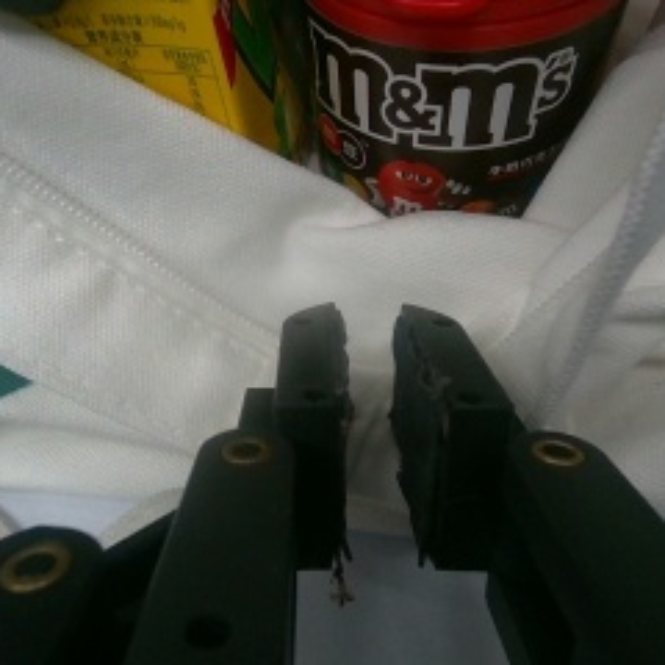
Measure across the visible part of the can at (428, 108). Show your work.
True size ≈ 5.5 cm
Endpoints: (314, 108), (586, 108)
Apparent size = 586 − 314 = 272 px
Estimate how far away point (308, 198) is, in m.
0.119
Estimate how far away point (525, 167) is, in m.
0.123
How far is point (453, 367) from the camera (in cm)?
7.8
